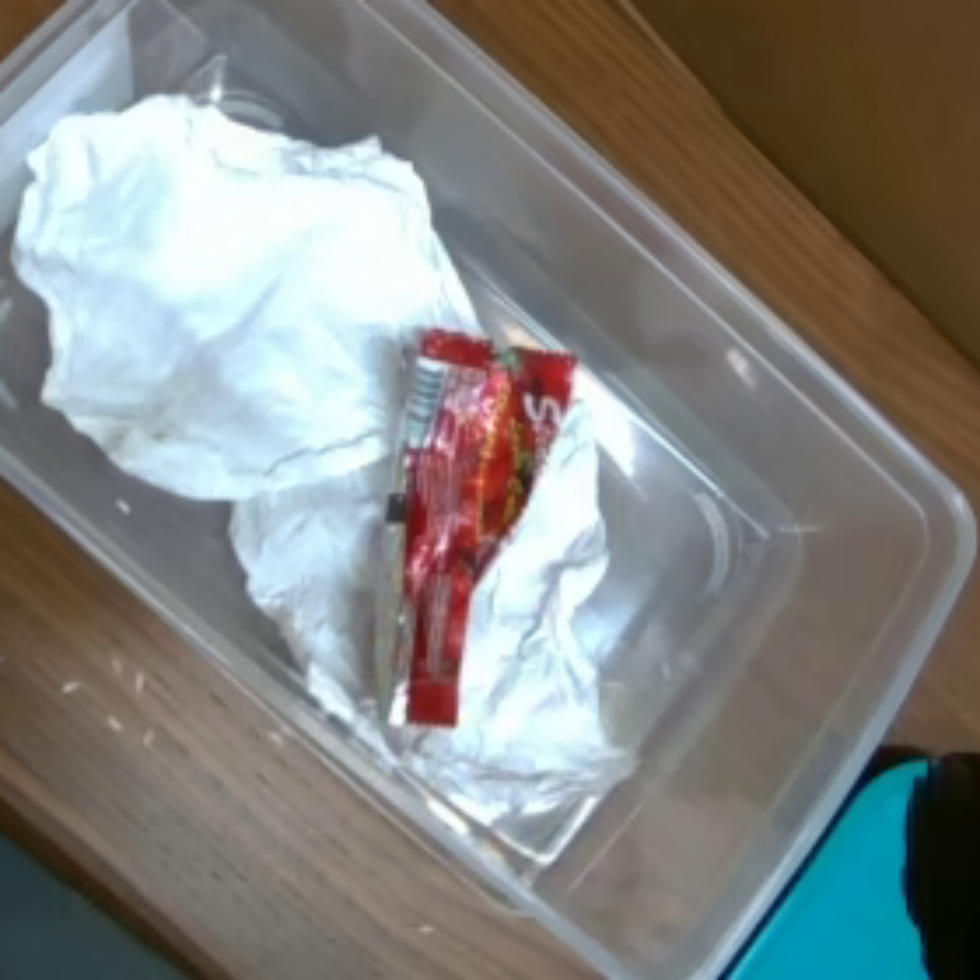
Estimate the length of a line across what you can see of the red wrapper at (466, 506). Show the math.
Physical span ≈ 13.0 cm
Opposite edges: (425, 721), (497, 350)
Apparent span = √((497 - 425)² + (721 - 350)²) = 378 px
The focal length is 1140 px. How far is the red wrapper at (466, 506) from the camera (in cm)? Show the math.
Distance = focal length × physical span / apparent span = 1140 × 13.0 / 378 = 39.2 cm
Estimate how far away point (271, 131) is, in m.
0.42
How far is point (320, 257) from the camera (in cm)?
40.7
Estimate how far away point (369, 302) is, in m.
0.41
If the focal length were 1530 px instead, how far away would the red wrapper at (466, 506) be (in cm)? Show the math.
Distance = focal length × physical span / apparent span = 1530 × 13.0 / 378 = 52.6 cm
